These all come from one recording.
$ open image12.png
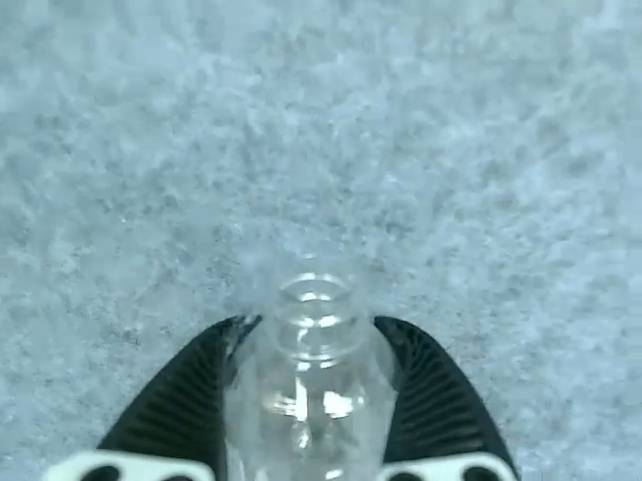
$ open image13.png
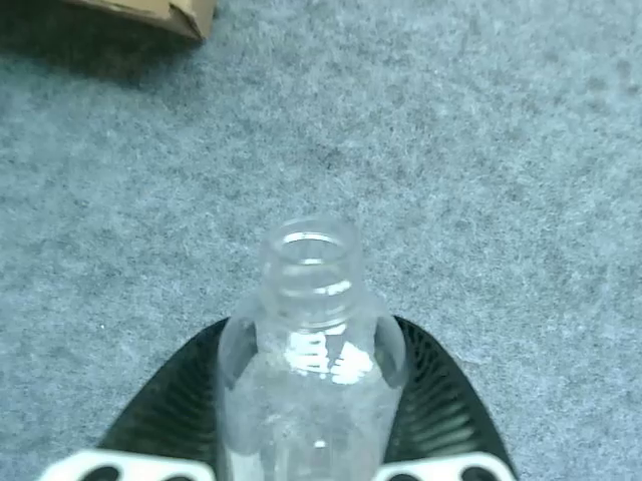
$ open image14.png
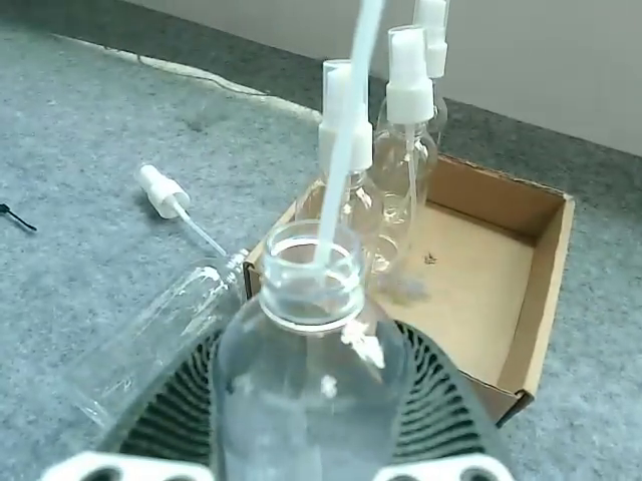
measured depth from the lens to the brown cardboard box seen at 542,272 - 26.8cm
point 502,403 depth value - 20.5cm
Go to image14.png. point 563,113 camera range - 41.6cm
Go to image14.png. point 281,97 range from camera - 43.6cm
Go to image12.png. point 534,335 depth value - 12.3cm
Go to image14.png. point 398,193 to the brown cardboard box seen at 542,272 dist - 9.9cm
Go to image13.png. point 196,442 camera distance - 8.2cm
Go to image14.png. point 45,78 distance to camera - 43.0cm
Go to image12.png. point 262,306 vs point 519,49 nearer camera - point 519,49
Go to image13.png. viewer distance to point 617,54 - 17.9cm
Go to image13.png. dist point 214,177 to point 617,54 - 16.7cm
